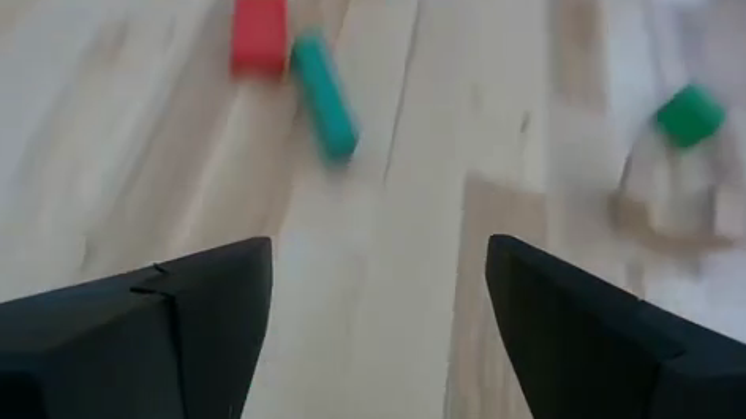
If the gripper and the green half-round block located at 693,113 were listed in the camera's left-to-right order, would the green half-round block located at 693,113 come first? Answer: no
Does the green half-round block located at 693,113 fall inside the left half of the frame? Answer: no
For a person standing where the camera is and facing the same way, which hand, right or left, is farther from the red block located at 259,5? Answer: right
